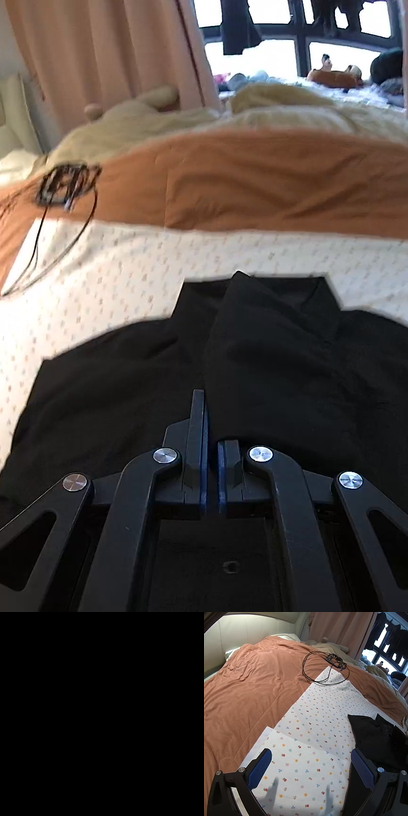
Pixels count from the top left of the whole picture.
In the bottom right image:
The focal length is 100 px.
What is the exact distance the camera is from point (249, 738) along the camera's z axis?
0.630 feet

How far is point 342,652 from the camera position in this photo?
0.824m

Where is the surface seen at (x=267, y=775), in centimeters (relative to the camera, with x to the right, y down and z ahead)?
(-7.5, 11.6, 14.5)

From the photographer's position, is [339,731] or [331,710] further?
[331,710]

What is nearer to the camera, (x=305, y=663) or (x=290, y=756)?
(x=290, y=756)

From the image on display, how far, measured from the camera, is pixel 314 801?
0.129 metres

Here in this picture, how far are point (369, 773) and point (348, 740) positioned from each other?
0.765ft

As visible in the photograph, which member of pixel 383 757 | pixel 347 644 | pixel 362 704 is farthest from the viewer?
pixel 347 644

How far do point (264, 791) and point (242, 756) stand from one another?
8.5 centimetres

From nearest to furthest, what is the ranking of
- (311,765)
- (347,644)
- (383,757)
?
(311,765) < (383,757) < (347,644)

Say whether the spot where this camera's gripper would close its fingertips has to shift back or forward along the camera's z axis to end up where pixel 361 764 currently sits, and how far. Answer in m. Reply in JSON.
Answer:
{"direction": "back", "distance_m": 0.054}

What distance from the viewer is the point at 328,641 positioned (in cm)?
104.7

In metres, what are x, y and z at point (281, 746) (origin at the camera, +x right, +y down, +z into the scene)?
(-0.055, 0.071, 0.202)

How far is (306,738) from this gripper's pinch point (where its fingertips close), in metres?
0.109

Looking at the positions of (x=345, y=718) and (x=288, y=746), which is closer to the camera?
(x=288, y=746)

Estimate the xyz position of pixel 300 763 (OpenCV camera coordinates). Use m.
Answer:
(-0.014, 0.104, 0.184)

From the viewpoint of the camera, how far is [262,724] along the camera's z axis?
0.757 ft

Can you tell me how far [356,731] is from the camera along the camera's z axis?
296 millimetres

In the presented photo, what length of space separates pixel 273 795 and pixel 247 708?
0.772ft

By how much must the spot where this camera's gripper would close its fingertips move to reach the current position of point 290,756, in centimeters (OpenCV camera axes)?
(-4.0, 4.6, 6.3)

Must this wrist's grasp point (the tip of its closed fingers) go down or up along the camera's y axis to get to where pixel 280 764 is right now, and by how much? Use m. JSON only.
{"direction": "down", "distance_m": 0.057}

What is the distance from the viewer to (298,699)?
0.344 metres

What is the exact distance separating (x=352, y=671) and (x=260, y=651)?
601mm

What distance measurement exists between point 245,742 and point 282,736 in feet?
0.309

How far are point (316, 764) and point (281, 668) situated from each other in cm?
42.8

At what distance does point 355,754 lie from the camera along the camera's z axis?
0.090 metres

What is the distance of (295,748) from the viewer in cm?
20.8
